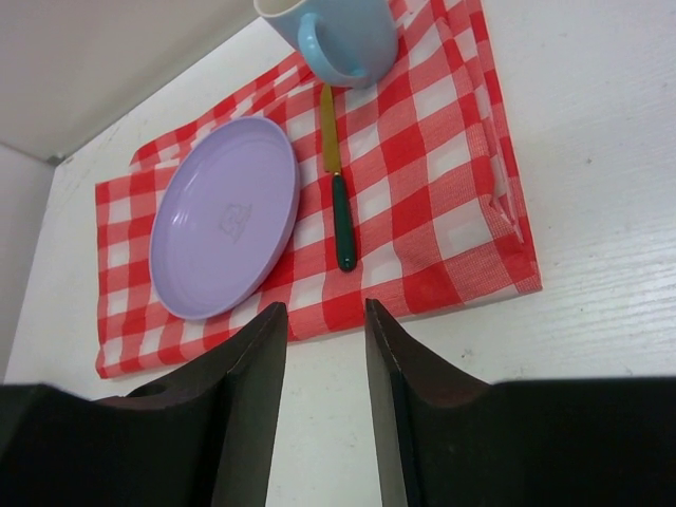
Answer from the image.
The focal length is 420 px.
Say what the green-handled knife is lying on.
The green-handled knife is lying on a cloth.

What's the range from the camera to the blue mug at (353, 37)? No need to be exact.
300mm

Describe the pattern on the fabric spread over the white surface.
The fabric has a red and white checked pattern.

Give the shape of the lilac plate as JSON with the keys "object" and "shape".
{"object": "lilac plate", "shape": "round"}

